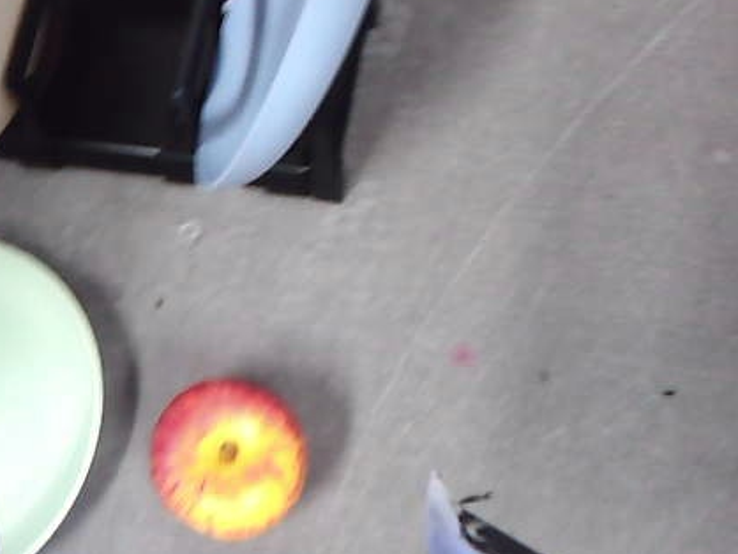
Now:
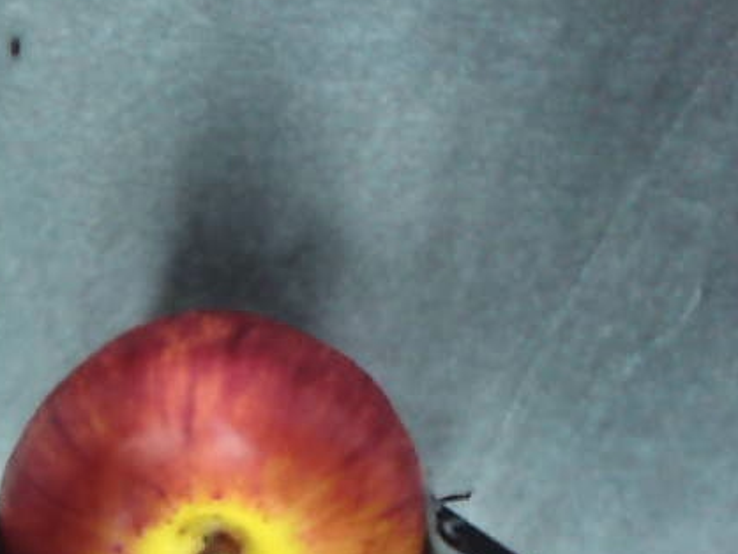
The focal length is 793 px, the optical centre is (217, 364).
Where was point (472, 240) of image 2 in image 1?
[338, 376]
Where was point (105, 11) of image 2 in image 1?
[195, 290]
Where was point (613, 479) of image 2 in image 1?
[402, 477]
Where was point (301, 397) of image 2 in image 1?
[241, 398]
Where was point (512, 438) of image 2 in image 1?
[358, 459]
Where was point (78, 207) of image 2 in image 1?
[179, 363]
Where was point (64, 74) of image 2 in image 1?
[177, 313]
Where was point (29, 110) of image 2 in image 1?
[162, 326]
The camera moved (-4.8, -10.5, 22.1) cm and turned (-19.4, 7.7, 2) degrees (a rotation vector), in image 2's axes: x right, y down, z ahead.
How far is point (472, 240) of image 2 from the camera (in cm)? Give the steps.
Match in image 1: (338, 376)
Lens distortion: small
Without the rotation = (338, 376) rotated by (19.4, -7.7, -2) degrees = (229, 97)
Parallax in x = 229 − 472 = -243 px
Pixels from centre = 229 − 217 = 12 px
Depth = (focal length × move right − pixels from centre × move ahead) ÷ parallax = (793 × (-4.8) − 12 × 22.1) ÷ (-243) = (-3806.4 − 265.2) ÷ (-243) = -4071.6 ÷ (-243) = 16.8 cm
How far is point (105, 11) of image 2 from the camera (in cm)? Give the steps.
Match in image 1: (195, 290)
Lens distortion: small
Without the rotation = (195, 290) rotated by (19.4, -7.7, -2) degrees = (71, -2)
Parallax in x = 71 − 105 = -34 px
Pixels from centre = 71 − 217 = -146 px
Depth = (focal length × move right − pixels from centre × move ahead) ÷ parallax = (793 × (-4.8) − (-146) × 22.1) ÷ (-34) = (-3806.4 − (-3226.6)) ÷ (-34) = -579.8 ÷ (-34) = 17.1 cm
